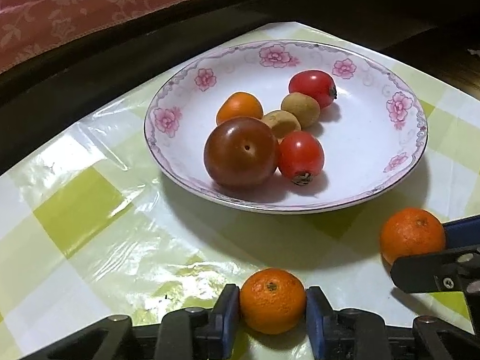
Q: If you moved straight from the lens to each object at the same pace, which trip, to the small orange fruit at <240, 107> or the small round orange mandarin at <273, 299>, would be quicker?
A: The small round orange mandarin
Q: If I tell someone to run a cable straight from the camera to one object, which needs more cable, the small orange fruit at <240, 107> or the small round orange mandarin at <273, 299>?
A: The small orange fruit
Q: If you pan a magnifier downward starting at the photo's top edge, which of the dark brownish-red round tomato at <240, 151> or the small round orange mandarin at <273, 299> does it pass over first?
A: The dark brownish-red round tomato
